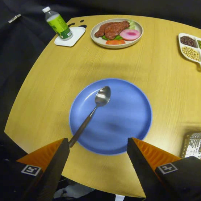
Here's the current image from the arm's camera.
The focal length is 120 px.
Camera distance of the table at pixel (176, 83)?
~27.4 cm.
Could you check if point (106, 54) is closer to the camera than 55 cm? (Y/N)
Y.
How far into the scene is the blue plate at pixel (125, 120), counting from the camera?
~27.3 cm.
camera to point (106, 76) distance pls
~33.8 cm.
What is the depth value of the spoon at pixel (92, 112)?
~29.5 cm.
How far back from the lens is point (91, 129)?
~28.5 cm.
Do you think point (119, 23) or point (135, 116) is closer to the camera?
Point (135, 116).
